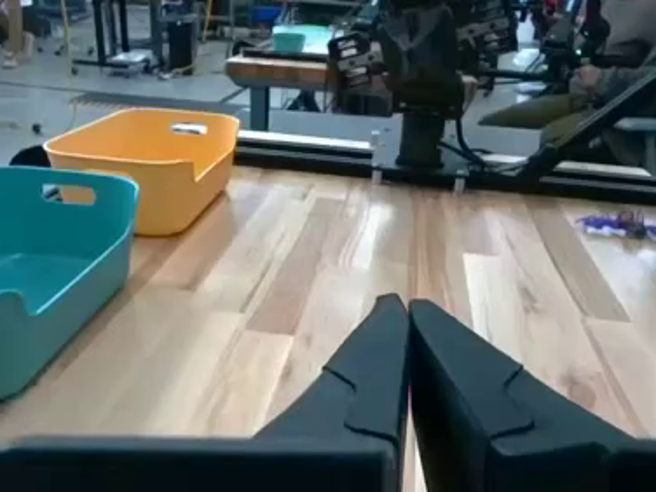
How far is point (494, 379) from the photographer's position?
70 millimetres

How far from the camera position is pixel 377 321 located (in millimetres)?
91

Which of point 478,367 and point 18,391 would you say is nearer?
point 478,367

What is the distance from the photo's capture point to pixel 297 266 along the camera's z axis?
51.2cm

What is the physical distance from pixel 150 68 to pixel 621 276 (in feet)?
17.59

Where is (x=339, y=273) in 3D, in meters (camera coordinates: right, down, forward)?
(0.011, 0.024, 0.505)

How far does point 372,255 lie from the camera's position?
541 millimetres

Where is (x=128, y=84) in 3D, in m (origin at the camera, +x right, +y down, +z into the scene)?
(-1.670, -1.358, 4.796)

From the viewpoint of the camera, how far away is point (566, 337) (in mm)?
424

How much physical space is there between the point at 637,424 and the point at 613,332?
0.11 metres

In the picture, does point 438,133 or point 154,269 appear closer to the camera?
point 154,269

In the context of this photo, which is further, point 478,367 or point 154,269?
point 154,269

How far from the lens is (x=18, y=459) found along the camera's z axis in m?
0.04

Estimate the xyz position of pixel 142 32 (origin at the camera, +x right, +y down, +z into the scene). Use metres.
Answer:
(-1.720, -1.991, 5.283)

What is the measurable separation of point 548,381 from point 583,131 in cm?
42.5

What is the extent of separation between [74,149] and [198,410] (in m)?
0.35

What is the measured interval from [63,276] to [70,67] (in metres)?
5.41

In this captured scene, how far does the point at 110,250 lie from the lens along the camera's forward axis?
41.4 cm

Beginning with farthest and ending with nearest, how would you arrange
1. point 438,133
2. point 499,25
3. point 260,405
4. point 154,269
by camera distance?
1. point 438,133
2. point 499,25
3. point 154,269
4. point 260,405

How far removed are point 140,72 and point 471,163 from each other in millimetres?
5049

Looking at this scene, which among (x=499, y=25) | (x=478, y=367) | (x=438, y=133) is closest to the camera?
(x=478, y=367)

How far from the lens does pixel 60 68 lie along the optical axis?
520.8cm

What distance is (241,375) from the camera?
37.1 cm
